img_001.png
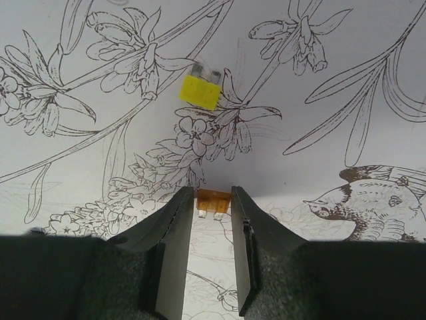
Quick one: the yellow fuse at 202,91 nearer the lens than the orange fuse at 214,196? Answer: yes
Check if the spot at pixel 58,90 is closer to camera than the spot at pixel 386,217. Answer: yes
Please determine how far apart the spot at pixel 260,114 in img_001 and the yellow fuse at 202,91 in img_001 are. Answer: 32 mm
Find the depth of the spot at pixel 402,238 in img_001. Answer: 164 mm
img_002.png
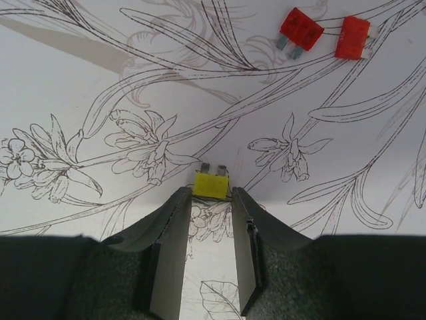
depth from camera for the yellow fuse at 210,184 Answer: 146 mm
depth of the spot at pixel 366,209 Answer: 160 mm
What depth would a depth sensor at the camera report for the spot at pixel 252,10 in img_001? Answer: 119 mm
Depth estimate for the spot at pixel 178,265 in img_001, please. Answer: 90 mm
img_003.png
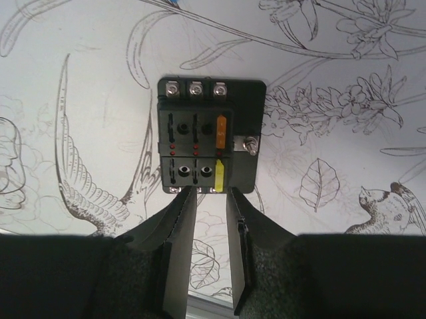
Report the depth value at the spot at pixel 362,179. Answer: 211 mm
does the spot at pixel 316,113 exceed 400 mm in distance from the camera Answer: no
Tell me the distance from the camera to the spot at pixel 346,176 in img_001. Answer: 148 mm
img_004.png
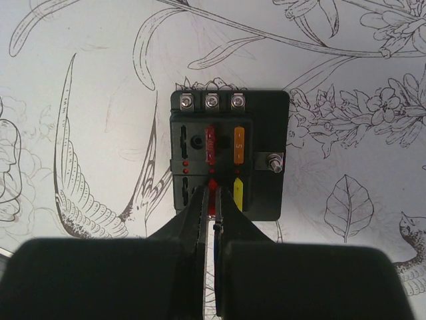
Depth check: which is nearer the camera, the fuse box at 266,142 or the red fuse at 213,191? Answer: the red fuse
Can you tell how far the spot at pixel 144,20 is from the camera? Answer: 149 mm
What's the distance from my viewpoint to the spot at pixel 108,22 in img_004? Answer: 150 mm
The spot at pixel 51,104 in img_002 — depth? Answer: 135 mm
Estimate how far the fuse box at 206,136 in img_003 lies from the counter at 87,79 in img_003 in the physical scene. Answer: 85 mm
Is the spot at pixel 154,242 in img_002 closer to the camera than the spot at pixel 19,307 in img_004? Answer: no
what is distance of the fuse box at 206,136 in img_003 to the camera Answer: 166 mm
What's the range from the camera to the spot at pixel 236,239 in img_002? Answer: 128 mm
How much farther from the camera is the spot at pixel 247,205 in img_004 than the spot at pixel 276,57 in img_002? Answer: 24 mm
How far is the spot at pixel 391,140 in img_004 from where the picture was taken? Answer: 163 mm
